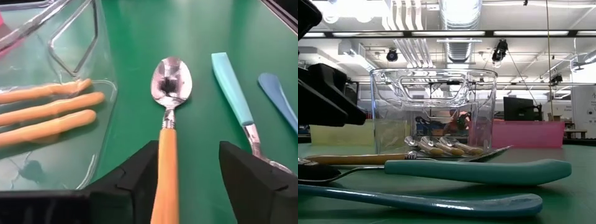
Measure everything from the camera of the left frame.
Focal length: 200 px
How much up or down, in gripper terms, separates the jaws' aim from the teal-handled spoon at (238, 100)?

Up: 0.7 centimeters

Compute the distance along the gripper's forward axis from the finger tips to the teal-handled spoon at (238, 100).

7.2 centimeters

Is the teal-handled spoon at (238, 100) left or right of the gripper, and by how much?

Right: 4.8 centimeters

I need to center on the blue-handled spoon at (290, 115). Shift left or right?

Right

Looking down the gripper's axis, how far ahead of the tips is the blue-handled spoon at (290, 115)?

6.1 centimeters

